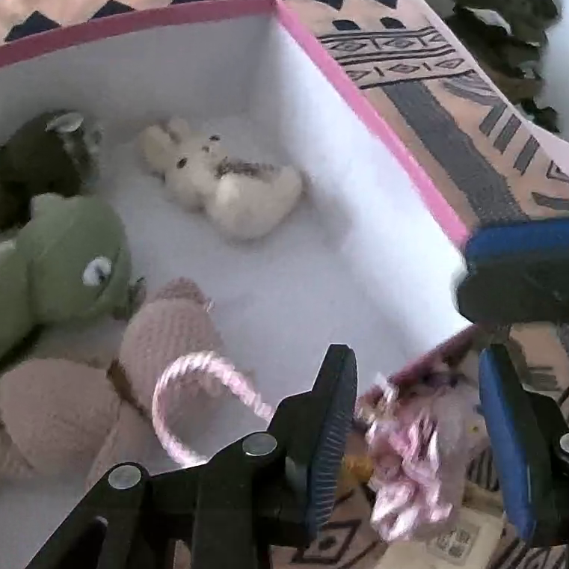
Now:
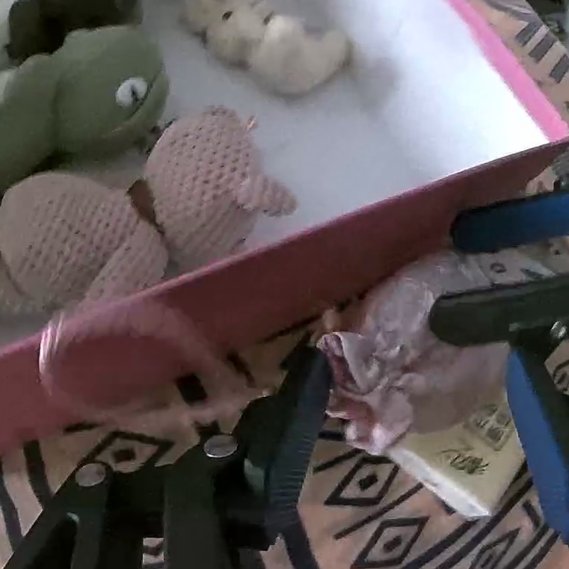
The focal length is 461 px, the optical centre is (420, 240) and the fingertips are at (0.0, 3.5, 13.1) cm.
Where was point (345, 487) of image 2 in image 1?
out of view
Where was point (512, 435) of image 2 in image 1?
[473, 548]
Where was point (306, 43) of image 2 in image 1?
[257, 197]
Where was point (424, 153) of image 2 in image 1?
[381, 294]
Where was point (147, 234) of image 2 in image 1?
[131, 418]
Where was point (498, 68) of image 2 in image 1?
[438, 219]
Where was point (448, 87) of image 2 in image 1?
[397, 235]
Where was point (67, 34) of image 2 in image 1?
[32, 199]
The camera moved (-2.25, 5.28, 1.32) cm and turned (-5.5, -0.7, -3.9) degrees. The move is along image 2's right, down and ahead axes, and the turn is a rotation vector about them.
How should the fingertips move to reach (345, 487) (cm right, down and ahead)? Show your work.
Match in image 1: out of view, so can't triangulate
Estimated depth ~ 17.9 cm
Right of the camera ~ -3.3 cm
Down from the camera ~ 10.8 cm
From the fingertips = (right, down, depth) - fingertips = (-3.3, 10.8, 17.9) - (0.0, 3.5, 13.1) = (-3.3, 7.3, 4.8) cm
Would closing now pinch that exact spot? no
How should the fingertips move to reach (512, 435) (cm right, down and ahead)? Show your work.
Match in image 1: (473, 548)
Lens distortion: too large to triangulate
Estimated depth ~ 19.8 cm
Right of the camera ~ 4.3 cm
Down from the camera ~ 9.1 cm
From the fingertips = (right, down, depth) - fingertips = (4.3, 9.1, 19.8) - (0.0, 3.5, 13.1) = (4.3, 5.6, 6.7) cm
Would closing now pinch that exact spot? no
